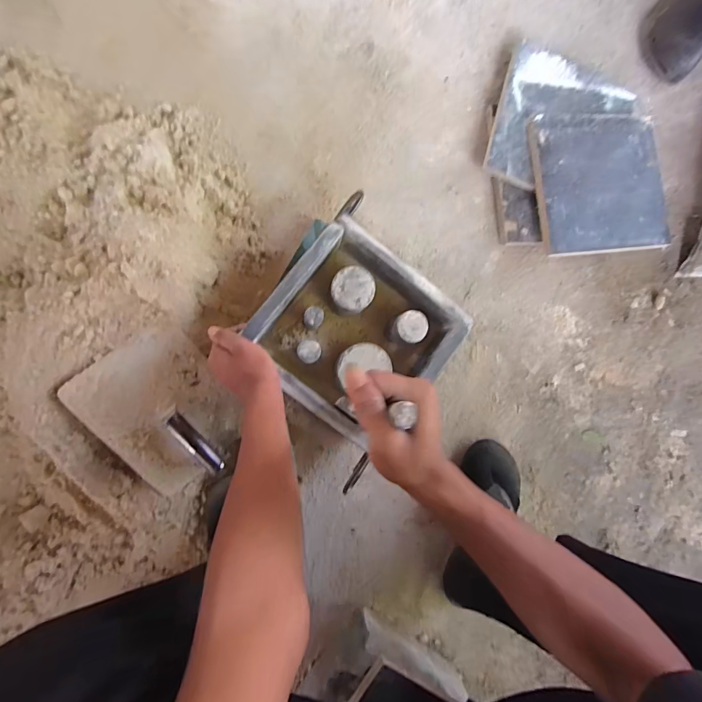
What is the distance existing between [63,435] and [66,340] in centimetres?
12.6

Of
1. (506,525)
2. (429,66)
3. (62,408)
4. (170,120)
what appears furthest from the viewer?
(429,66)

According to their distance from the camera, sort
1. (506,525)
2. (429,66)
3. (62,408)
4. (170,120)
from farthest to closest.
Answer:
(429,66) > (170,120) > (62,408) > (506,525)

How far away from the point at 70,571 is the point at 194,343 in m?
0.359

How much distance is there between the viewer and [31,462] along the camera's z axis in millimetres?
546

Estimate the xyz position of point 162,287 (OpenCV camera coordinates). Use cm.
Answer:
(-24.5, -8.3, 53.8)

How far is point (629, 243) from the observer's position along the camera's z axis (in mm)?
701

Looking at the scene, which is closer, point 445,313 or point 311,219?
point 445,313

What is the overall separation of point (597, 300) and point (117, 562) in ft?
2.933

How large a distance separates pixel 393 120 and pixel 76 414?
65.6 centimetres

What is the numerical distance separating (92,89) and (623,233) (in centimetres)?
88.2

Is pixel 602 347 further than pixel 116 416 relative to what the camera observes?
Yes

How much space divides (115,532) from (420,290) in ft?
1.793

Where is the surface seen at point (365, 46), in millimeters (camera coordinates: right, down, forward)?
(25, -508, 682)

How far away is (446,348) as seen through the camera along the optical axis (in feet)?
1.842

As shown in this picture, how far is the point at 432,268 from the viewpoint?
696mm

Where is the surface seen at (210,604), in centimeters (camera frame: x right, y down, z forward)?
(-9.8, 17.6, 28.2)

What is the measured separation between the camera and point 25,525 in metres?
0.551

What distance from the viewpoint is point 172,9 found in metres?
0.640

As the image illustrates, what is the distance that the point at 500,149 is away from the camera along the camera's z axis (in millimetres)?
677

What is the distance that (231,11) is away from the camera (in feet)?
2.144

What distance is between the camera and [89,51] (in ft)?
2.043

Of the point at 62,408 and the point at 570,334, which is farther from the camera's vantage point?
the point at 570,334
